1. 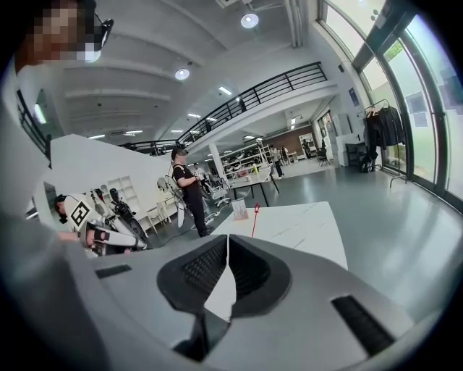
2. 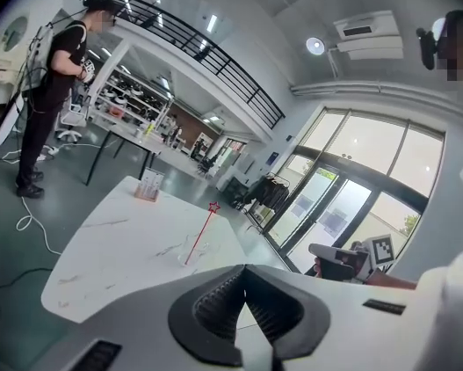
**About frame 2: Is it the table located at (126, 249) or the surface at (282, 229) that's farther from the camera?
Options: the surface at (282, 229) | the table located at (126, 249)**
the surface at (282, 229)

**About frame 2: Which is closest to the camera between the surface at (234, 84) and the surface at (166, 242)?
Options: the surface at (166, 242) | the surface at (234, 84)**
the surface at (166, 242)

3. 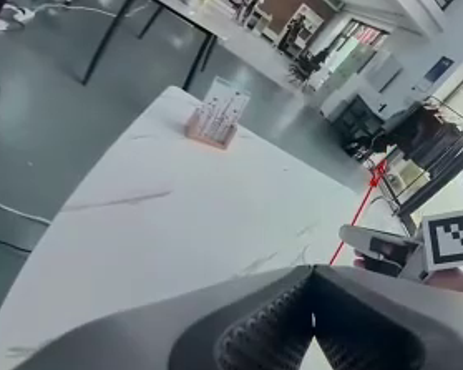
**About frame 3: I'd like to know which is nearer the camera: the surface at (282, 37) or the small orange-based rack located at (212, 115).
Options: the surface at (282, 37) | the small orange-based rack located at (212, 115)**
the small orange-based rack located at (212, 115)

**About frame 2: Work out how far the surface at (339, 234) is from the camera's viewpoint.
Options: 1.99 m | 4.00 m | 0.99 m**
1.99 m

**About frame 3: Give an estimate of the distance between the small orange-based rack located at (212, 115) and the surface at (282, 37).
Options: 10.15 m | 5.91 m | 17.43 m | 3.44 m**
5.91 m

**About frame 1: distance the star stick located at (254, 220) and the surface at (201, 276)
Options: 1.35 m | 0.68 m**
0.68 m

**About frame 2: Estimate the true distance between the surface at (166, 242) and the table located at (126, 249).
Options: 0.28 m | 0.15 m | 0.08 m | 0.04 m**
0.15 m

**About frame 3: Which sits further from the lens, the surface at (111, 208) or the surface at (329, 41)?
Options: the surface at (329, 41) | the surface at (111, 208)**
the surface at (329, 41)

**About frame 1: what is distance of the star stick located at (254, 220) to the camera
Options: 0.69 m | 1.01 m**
0.69 m

